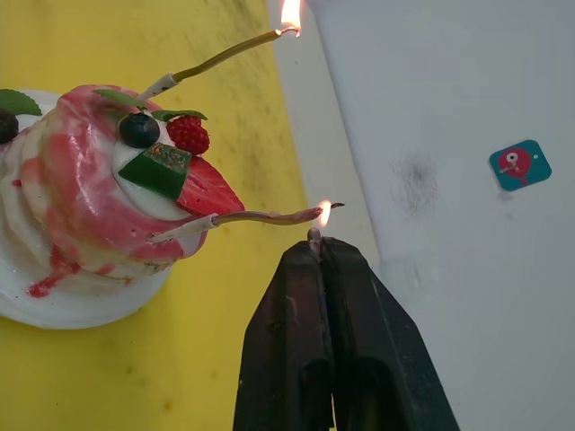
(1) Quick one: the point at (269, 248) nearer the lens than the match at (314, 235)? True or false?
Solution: False.
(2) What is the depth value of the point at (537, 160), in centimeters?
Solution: Roughly 51.3 cm.
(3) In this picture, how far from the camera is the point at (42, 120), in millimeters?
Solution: Roughly 141 mm.
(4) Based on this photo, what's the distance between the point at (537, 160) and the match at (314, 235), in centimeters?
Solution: Roughly 56.0 cm.
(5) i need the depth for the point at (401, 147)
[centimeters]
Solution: Roughly 61.5 cm.
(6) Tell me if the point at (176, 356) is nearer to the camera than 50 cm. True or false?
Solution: True.
